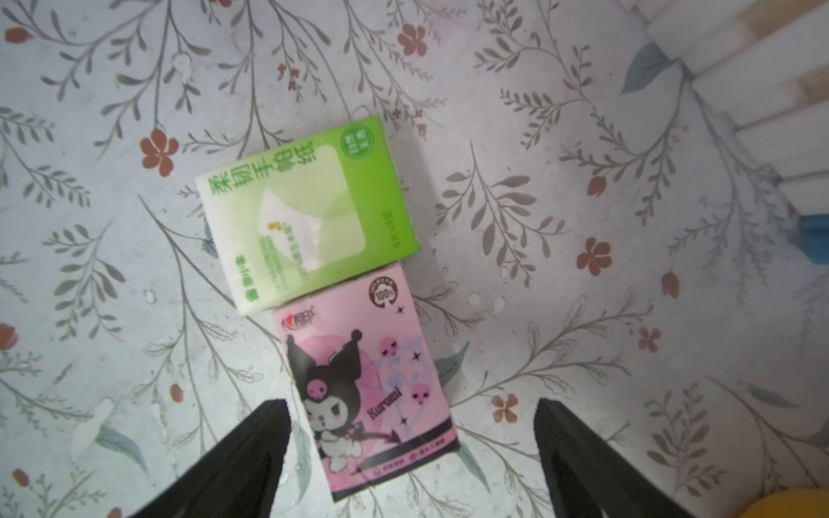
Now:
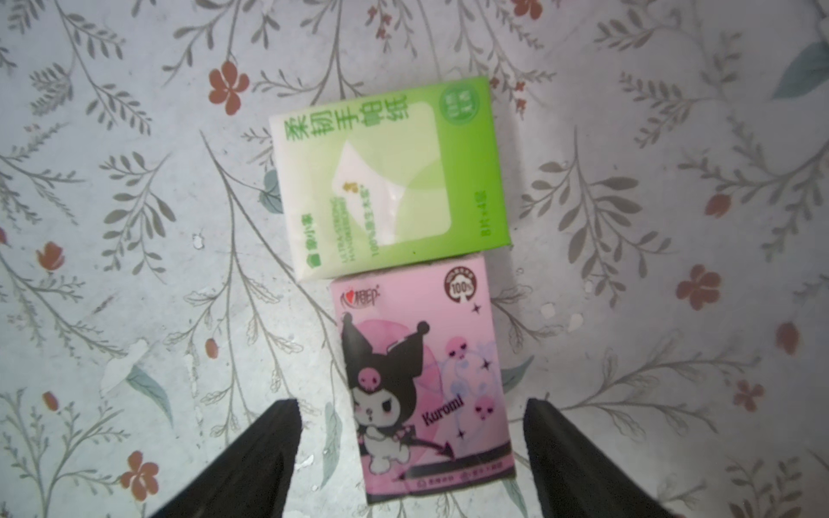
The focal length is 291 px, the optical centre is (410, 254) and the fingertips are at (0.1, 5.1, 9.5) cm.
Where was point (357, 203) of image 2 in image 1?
[282, 238]
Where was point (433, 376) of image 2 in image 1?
[371, 375]
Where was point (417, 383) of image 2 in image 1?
[358, 384]
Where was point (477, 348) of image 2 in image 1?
[406, 343]
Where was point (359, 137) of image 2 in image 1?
[276, 183]
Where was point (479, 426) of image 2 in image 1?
[419, 410]
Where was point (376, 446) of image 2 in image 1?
[332, 448]
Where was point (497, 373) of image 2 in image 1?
[428, 362]
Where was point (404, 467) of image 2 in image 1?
[359, 460]
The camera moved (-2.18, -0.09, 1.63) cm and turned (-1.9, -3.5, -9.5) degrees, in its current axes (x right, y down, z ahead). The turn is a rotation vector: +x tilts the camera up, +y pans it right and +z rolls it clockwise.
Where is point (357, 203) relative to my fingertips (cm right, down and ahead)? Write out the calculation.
Same point in image 1: (282, 238)
Lens distortion: small
Without the rotation = (282, 238) rotated by (1.9, 3.5, 9.5) degrees = (307, 210)
Disparity in x = 307 - 357 = -50 px
Pixels from centre = 307 - 410 = -103 px
Depth = (focal length * move right - pixels from centre * move ahead) / disparity = (291 * (-2.18) - (-103) * 1.63) / (-50) = (-634.38 - (-167.89)) / (-50) = -466.49 / (-50) = 9.3 cm
Right of the camera = (x - centre x) * depth / focal length = (357 - 410) * 9.3 / 291 = -1.7 cm
Down from the camera = (y - centre y) * depth / focal length = (203 - 254) * 9.3 / 291 = -1.6 cm
From the fingertips = (right, down, depth) - fingertips = (-1.7, -1.6, 9.3) - (0.1, 5.1, 9.5) = (-1.8, -6.7, -0.2) cm
Is that point where the fingertips would close? no
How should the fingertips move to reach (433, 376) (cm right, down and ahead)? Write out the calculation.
Same point in image 1: (371, 375)
Lens distortion: small
Without the rotation = (371, 375) rotated by (1.9, 3.5, 9.5) degrees = (371, 357)
Disparity in x = 371 - 433 = -62 px
Pixels from centre = 371 - 410 = -39 px
Depth = (focal length * move right - pixels from centre * move ahead) / disparity = (291 * (-2.18) - (-39) * 1.63) / (-62) = (-634.38 - (-63.57)) / (-62) = -570.81 / (-62) = 9.2 cm
Right of the camera ≈ 0.7 cm
Down from the camera ≈ 3.6 cm
From the fingertips = (right, down, depth) - fingertips = (0.7, 3.6, 9.2) - (0.1, 5.1, 9.5) = (0.6, -1.5, -0.3) cm
Is that point where the fingertips would close? maybe
